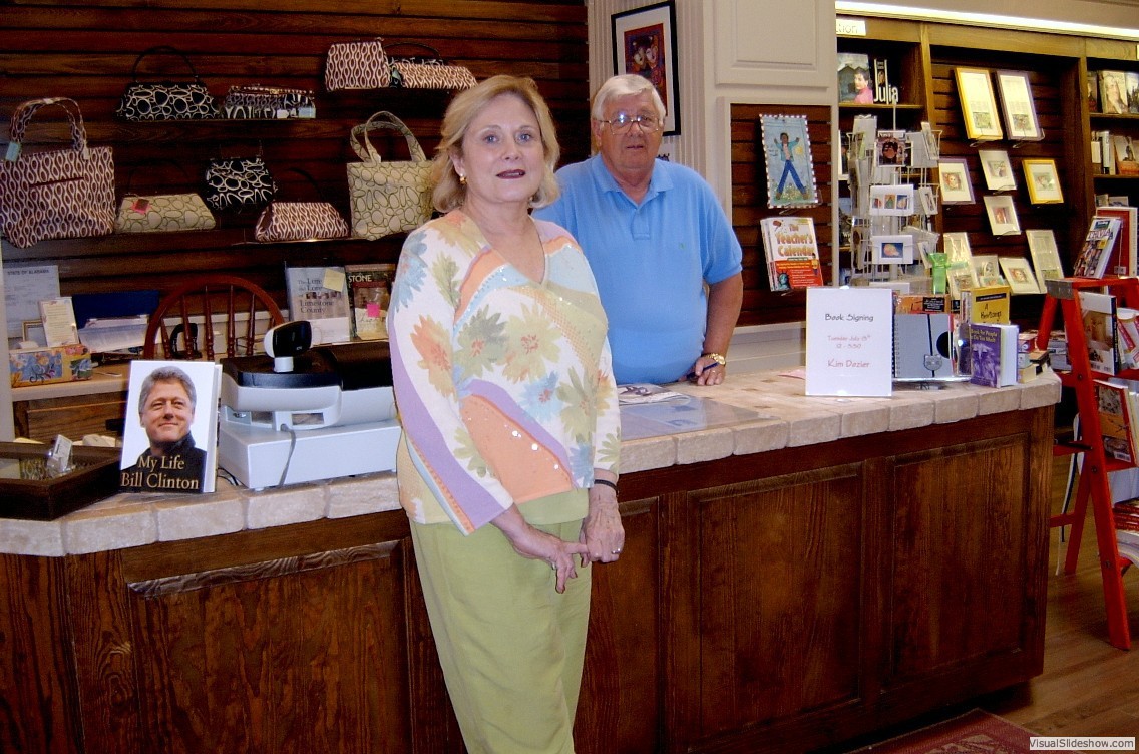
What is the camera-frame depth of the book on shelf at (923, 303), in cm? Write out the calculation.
Edge pixels: (894, 303), (952, 303)
Real span across the view ≈ 16.7 cm
Span in pixels = 952 − 894 = 58 px
Focal length ≈ 1030 px
Distance = focal length × real span ÷ span in pixels = 1030 × 16.7 ÷ 58 = 296.6 cm
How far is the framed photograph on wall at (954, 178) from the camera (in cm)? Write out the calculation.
Edge pixels: (956, 158), (956, 204)
Real span across the view ≈ 29.9 cm
Span in pixels = 204 − 158 = 46 px
Distance = focal length × real span ÷ span in pixels = 1030 × 29.9 ÷ 46 = 669.5 cm
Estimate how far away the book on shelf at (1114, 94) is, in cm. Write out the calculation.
Edge pixels: (1114, 70), (1114, 114)
Real span across the view ≈ 31.5 cm
Span in pixels = 114 − 70 = 44 px
Distance = focal length × real span ÷ span in pixels = 1030 × 31.5 ÷ 44 = 737.4 cm
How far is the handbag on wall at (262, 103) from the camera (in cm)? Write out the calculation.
Edge pixels: (223, 103), (314, 103)
Real span across the view ≈ 38.8 cm
Span in pixels = 314 − 223 = 91 px
Distance = focal length × real span ÷ span in pixels = 1030 × 38.8 ÷ 91 = 439.2 cm
